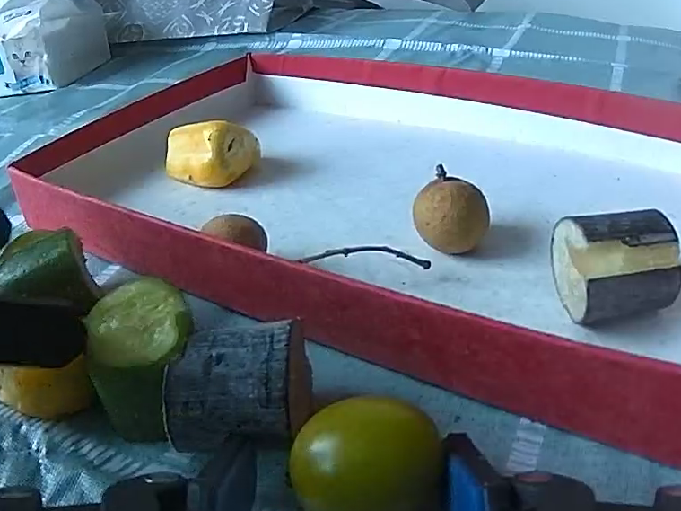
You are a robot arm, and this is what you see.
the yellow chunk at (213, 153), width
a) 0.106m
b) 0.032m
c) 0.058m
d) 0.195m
b
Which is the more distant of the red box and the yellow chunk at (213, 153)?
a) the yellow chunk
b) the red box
a
